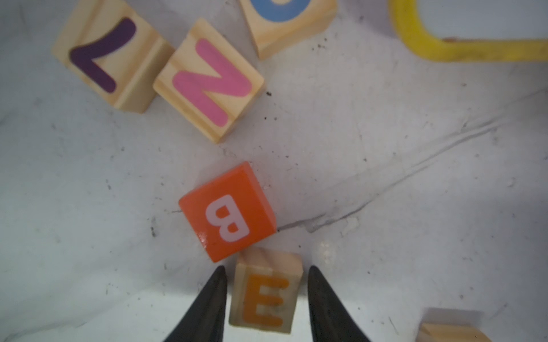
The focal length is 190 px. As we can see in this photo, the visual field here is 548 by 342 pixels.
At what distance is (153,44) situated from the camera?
0.218 ft

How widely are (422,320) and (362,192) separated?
0.253 ft

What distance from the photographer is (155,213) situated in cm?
9.2

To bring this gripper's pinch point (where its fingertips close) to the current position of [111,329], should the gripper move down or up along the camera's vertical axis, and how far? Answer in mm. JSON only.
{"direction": "down", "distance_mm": 31}

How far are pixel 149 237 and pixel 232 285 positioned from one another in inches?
1.87

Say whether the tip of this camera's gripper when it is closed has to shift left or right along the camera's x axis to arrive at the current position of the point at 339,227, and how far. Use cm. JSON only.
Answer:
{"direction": "right", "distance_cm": 3.4}

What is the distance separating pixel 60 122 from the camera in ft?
0.278

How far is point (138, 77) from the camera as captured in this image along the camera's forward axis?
68 millimetres

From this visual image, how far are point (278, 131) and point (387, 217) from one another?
6.5cm

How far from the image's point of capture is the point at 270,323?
0.291ft

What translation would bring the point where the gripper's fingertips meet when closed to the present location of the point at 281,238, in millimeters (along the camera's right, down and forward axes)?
(6, -18, 0)

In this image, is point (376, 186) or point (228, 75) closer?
point (228, 75)

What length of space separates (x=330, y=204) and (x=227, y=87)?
66 millimetres

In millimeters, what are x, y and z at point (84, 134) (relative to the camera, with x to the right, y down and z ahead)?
(-83, -14, 86)

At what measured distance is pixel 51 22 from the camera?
0.256 ft

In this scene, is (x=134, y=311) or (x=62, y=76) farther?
(x=134, y=311)

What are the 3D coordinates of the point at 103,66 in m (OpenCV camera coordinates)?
(-0.058, -0.034, 0.068)

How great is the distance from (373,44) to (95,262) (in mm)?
161

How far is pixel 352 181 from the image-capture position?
9.0 cm

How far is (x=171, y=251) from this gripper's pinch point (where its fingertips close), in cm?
5.0

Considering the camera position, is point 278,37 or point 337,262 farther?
point 337,262

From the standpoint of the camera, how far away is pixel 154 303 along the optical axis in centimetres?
10.1

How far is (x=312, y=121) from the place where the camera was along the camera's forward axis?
0.279ft

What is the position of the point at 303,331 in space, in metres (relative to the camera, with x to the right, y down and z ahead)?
(0.018, 0.083, 0.105)

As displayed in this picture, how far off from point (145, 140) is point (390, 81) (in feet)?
0.360
